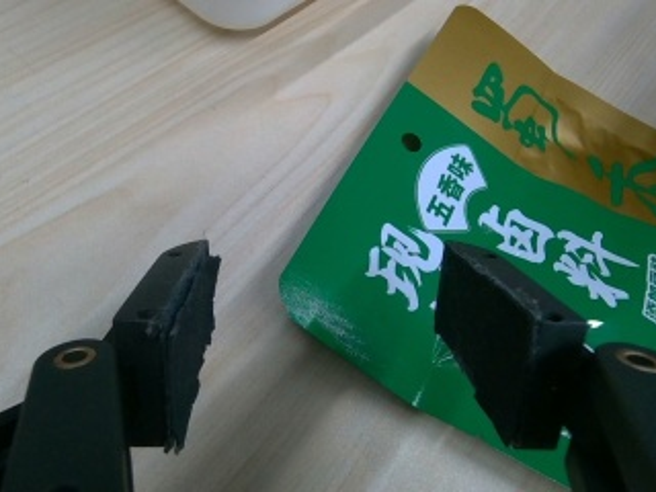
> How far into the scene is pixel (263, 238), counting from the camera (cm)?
Looking through the camera, pixel (263, 238) is about 14.8cm away.
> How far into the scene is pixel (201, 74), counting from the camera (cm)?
Looking through the camera, pixel (201, 74) is about 17.4cm away.
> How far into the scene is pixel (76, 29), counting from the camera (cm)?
Looking through the camera, pixel (76, 29) is about 17.2cm away.
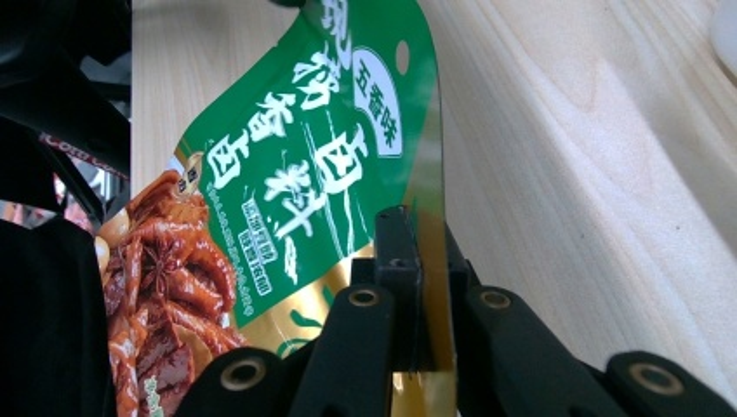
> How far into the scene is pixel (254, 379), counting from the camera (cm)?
Looking through the camera, pixel (254, 379) is about 5.4cm away.
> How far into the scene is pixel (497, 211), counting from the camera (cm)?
Looking through the camera, pixel (497, 211) is about 14.4cm away.
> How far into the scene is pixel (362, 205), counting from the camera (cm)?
Looking through the camera, pixel (362, 205) is about 15.7cm away.
